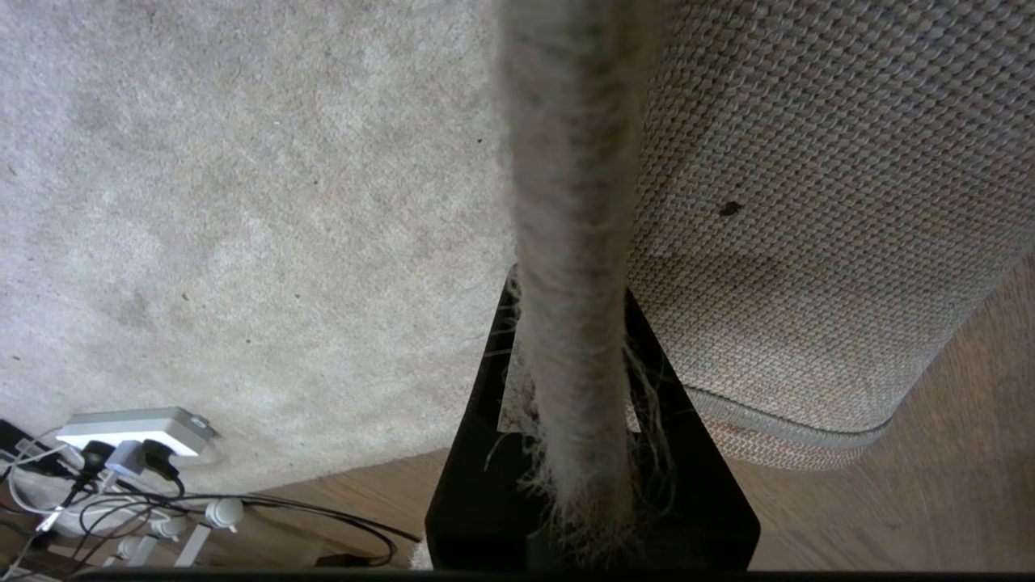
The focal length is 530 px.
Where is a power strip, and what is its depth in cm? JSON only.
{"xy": [137, 432], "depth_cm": 53.6}
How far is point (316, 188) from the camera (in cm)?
29.9
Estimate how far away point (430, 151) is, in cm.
27.0
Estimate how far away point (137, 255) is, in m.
0.367
